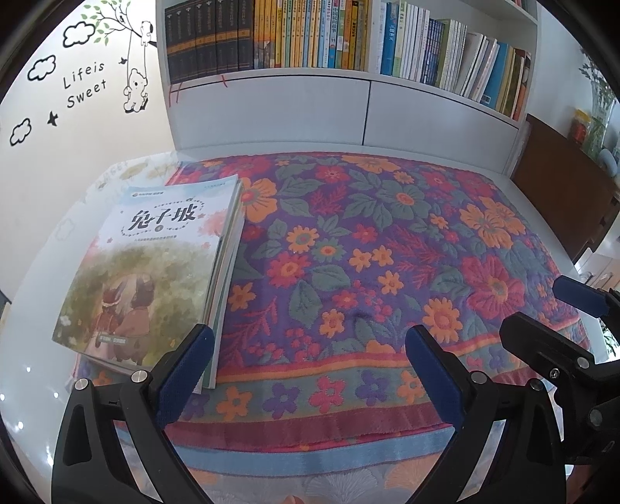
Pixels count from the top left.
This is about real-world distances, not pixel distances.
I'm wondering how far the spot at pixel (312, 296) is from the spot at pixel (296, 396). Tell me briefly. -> Around 10.0 cm.
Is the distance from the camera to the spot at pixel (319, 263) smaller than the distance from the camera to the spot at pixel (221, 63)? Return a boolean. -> true
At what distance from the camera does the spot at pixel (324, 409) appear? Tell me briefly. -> That's 16.1 cm.
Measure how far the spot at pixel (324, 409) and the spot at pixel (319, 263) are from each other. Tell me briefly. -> About 15.3 cm apart.
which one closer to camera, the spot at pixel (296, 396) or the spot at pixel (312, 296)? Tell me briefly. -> The nearer one is the spot at pixel (296, 396).
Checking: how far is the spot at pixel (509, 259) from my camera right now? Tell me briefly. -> I'd estimate 27.5 cm.
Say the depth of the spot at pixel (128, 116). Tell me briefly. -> The depth is 124.5 cm.
